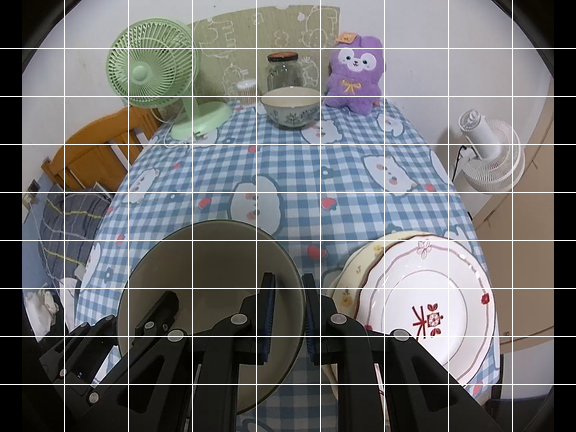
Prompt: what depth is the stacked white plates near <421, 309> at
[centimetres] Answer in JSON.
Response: {"estimate_cm": 17.0}

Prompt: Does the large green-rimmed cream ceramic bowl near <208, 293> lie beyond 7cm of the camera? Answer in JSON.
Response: {"estimate": true}

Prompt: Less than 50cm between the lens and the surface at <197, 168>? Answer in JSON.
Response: {"estimate": true}

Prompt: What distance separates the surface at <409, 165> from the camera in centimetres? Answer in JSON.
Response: {"estimate_cm": 32.1}

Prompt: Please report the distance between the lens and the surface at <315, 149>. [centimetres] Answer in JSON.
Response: {"estimate_cm": 34.9}

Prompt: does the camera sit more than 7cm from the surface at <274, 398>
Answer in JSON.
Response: {"estimate": true}

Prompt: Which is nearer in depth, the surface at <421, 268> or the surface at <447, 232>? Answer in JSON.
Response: {"estimate": "surface at <421, 268>"}

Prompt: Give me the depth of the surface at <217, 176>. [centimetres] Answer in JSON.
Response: {"estimate_cm": 32.9}

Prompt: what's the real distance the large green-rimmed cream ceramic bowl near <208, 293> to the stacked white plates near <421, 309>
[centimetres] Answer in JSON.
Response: {"estimate_cm": 20.8}

